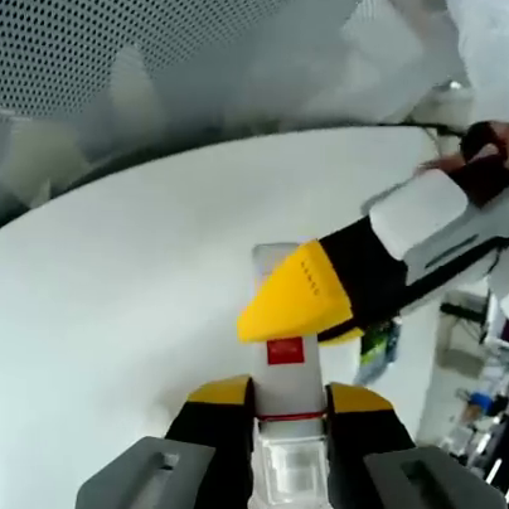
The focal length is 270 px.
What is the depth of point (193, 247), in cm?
18.3
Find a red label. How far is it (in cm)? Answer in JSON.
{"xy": [284, 352], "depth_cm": 10.4}
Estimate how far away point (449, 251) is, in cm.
7.9
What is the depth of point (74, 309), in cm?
13.2
